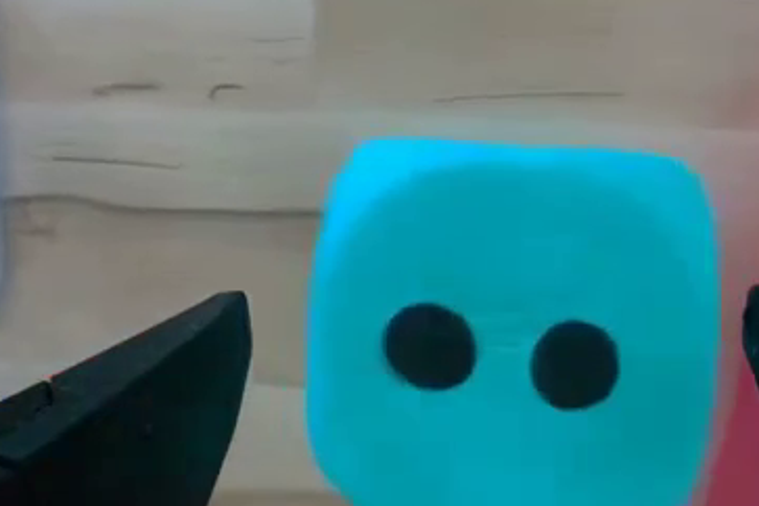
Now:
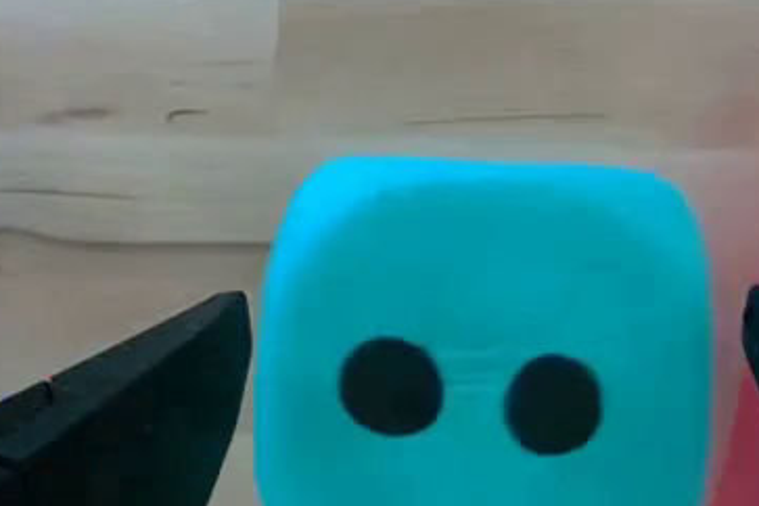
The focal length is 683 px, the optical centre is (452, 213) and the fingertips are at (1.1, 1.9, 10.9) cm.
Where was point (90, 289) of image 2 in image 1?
[144, 253]
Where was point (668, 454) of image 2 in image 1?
[676, 411]
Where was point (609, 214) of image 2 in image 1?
[625, 195]
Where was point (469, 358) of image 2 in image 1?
[499, 323]
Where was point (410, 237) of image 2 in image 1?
[446, 213]
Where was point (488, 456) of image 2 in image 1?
[515, 410]
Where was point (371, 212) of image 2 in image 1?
[408, 191]
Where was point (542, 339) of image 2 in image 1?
[565, 307]
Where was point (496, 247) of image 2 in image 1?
[524, 223]
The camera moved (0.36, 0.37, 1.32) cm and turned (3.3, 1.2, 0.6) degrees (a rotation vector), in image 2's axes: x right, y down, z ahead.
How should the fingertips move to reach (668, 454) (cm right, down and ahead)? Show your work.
In image 1: (676, 411)
Lens distortion: small
With the camera's turn undone = (676, 411) rotated by (-3.3, -1.2, -0.6) degrees = (667, 451)
Parallax in y = 451 - 454 = -3 px, too small to triangulate
Depth ≈ 11.4 cm
Right of the camera = (x - centre x) * depth / focal length = (668 - 452) * 11.4 / 683 = 3.6 cm
Down from the camera = (y - centre y) * depth / focal length = (454 - 213) * 11.4 / 683 = 4.0 cm
From the fingertips = (right, down, depth) - fingertips = (3.6, 4.0, 11.4) - (1.1, 1.9, 10.9) = (2.5, 2.1, 0.5) cm
Between the fingers? no
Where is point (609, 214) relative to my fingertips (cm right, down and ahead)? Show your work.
In image 1: (625, 195)
Lens distortion: small
With the camera's turn undone = (625, 195) rotated by (-3.3, -1.2, -0.6) degrees = (610, 233)
Parallax in y = 233 - 214 = 19 px
Pixels from centre = 233 - 213 = 20 px
Depth = (focal length * move down - pixels from centre * move ahead) / parallax = (683 * 0.37 - 20 * 1.32) / 19 = (252.71 - 26.4) / 19 = 226.31 / 19 = 11.9 cm
Right of the camera = (x - centre x) * depth / focal length = (609 - 452) * 11.9 / 683 = 2.7 cm
Down from the camera = (y - centre y) * depth / focal length = (214 - 213) * 11.9 / 683 = 0.0 cm
From the fingertips = (right, down, depth) - fingertips = (2.7, 0.0, 11.9) - (1.1, 1.9, 10.9) = (1.6, -1.9, 1.0) cm
Between the fingers? no
